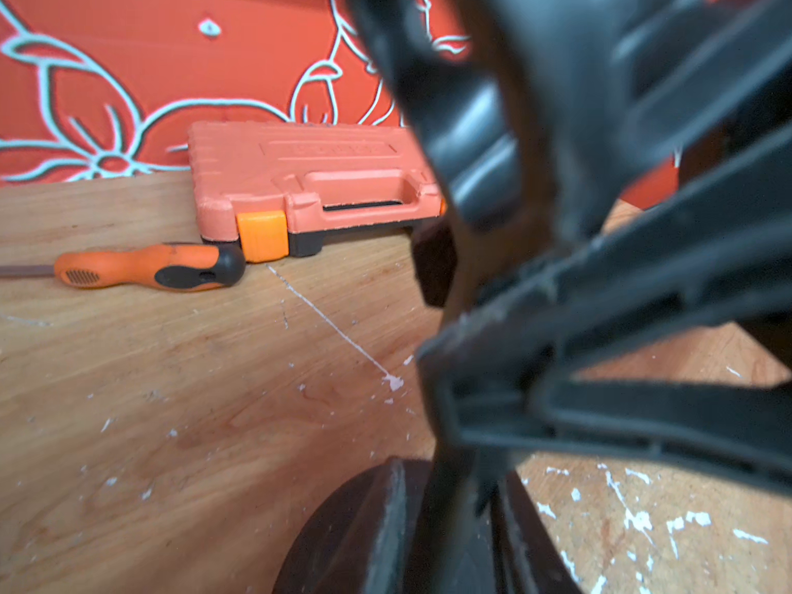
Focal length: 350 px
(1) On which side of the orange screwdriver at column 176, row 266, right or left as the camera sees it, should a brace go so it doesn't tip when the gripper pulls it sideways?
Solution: right
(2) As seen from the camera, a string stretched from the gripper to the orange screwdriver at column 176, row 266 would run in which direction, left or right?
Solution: left
